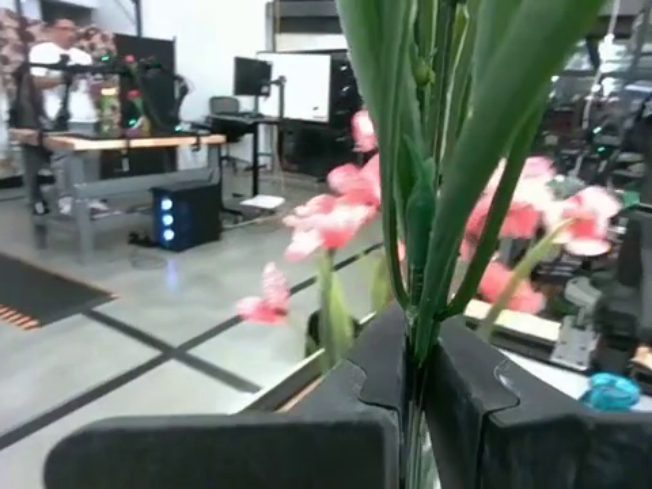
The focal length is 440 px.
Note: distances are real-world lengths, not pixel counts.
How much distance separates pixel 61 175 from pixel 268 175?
2.477m

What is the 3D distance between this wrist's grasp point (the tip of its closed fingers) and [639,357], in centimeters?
71.6

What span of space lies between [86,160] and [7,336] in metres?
1.326

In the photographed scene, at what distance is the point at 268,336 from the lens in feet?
7.987

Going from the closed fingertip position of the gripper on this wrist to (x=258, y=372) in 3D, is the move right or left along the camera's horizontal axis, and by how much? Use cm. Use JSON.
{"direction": "left", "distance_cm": 33.3}

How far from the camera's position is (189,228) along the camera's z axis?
11.854 feet

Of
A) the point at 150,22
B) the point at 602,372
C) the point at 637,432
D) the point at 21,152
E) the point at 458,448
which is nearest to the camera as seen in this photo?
the point at 637,432

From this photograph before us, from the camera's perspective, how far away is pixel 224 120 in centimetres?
406.6

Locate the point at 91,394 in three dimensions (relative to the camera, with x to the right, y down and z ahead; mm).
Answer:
(-974, 630, 1937)

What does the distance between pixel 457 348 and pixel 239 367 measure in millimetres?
2193

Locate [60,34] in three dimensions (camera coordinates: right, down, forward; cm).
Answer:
(-203.4, -162.0, 362.0)

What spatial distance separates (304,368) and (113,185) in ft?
10.297

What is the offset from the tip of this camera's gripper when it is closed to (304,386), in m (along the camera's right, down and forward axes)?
(-0.049, 0.174, 0.498)

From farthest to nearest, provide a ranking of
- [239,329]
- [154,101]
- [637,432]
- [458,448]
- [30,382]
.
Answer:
[154,101] > [239,329] > [30,382] > [458,448] > [637,432]

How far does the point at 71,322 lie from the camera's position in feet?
8.222

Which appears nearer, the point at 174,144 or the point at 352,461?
the point at 352,461

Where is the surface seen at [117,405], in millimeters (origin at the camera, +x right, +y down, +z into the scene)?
(-848, 661, 1886)

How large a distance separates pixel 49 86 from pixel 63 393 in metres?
2.318

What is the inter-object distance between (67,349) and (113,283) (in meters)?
0.814

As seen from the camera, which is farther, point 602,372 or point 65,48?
point 65,48

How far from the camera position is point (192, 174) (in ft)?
12.496

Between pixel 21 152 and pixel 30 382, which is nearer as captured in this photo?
pixel 30 382

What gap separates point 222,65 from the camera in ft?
15.579

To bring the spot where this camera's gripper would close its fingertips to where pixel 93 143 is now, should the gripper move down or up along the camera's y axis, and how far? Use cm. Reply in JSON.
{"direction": "up", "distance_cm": 68.7}

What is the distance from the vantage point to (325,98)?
5.060 meters

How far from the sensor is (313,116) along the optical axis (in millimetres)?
5146

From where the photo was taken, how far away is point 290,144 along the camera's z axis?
5.449 metres
